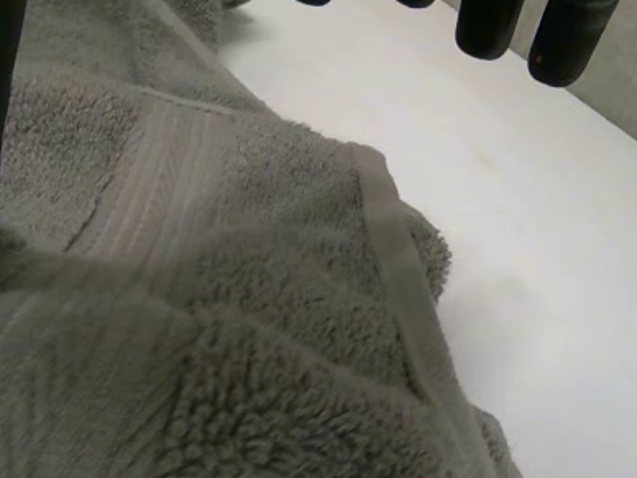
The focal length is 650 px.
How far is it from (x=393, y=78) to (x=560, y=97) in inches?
8.39

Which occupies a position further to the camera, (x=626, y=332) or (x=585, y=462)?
(x=626, y=332)

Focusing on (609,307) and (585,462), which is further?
(609,307)

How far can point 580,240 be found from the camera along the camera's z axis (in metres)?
0.374

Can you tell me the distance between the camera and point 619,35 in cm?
57.2

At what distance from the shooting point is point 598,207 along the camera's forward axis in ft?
1.388

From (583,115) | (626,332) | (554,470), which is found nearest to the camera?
(554,470)

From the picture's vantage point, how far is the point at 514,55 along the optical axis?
626mm

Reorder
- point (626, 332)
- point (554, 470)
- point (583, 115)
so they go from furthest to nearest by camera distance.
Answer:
point (583, 115)
point (626, 332)
point (554, 470)

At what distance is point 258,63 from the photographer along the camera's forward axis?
37.5 cm

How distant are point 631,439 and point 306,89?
0.239 metres

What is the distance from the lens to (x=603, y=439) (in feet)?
0.846

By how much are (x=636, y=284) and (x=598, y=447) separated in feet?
0.466

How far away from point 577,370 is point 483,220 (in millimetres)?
93

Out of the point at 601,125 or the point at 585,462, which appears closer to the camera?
the point at 585,462

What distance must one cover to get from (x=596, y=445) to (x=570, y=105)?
1.279 ft

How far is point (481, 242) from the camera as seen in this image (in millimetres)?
329

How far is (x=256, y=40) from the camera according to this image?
0.399 meters

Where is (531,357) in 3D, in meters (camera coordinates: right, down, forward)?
(0.090, 0.050, 0.279)

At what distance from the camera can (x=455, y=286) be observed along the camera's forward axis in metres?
0.295

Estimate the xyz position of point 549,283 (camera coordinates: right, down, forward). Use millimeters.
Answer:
(114, 22, 327)

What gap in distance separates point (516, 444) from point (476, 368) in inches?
1.30

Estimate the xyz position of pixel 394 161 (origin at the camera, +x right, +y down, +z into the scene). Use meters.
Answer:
(0.041, -0.042, 0.353)
